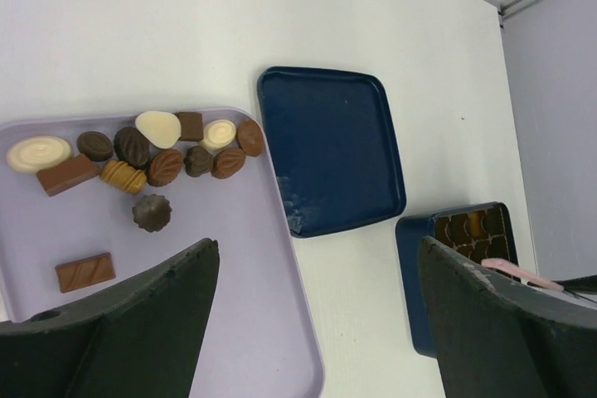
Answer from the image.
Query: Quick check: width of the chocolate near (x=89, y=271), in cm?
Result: about 1.9 centimeters
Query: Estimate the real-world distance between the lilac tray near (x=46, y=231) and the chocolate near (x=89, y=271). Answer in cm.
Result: about 4.2 centimeters
